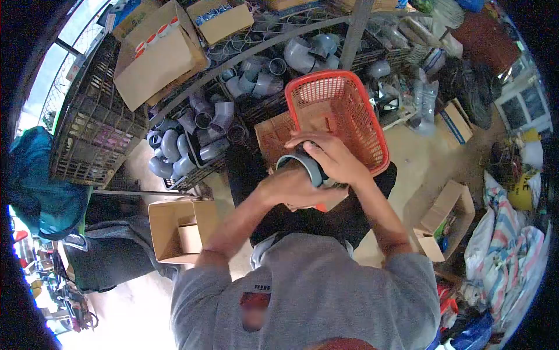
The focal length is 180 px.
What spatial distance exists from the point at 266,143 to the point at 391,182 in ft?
1.96

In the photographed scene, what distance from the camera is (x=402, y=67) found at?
0.89 m

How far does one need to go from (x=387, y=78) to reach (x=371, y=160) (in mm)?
696

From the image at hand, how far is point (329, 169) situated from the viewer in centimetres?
32.9

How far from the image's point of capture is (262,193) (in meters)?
0.35

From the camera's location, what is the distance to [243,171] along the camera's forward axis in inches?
37.06

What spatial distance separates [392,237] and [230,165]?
811 millimetres

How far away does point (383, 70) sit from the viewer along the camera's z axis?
898 millimetres

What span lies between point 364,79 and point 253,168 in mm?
860

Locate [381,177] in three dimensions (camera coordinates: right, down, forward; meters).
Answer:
(0.372, 0.000, 0.620)

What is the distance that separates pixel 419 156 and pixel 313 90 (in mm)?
886

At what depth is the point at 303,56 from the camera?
2.546ft

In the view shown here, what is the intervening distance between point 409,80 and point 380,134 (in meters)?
0.83

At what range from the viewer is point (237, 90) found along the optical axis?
0.85 m

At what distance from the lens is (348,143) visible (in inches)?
32.67

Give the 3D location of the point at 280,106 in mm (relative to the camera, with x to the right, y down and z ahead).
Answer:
(-20, -359, 861)

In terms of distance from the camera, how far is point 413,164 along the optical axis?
101.5 cm

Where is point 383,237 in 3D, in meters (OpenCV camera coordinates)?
(0.237, 0.143, 0.369)
